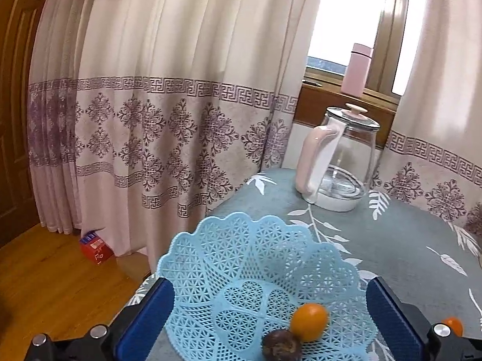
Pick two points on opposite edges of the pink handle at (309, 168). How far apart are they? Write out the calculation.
Actual size ≈ 12.9 cm
Endpoints: (301, 193), (324, 125)
Size in pixels = sqrt((324 - 301)^2 + (193 - 125)^2) = 72 px
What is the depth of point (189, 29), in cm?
54.0
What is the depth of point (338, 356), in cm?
19.8
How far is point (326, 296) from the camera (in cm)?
27.2
